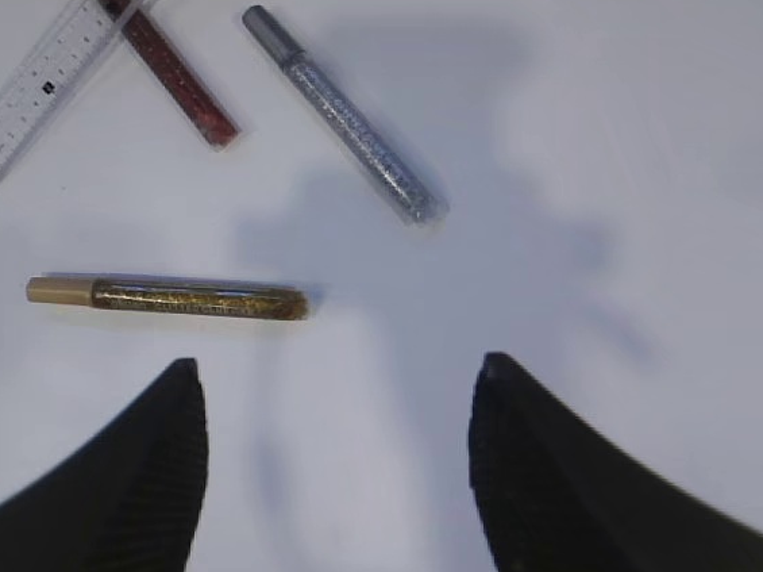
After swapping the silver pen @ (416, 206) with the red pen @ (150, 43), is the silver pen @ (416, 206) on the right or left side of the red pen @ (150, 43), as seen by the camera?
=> Left
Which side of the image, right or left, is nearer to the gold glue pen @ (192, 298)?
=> Left
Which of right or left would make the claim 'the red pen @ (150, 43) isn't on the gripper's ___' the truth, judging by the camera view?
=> Right
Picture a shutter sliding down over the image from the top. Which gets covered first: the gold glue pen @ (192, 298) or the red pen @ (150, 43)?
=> The red pen
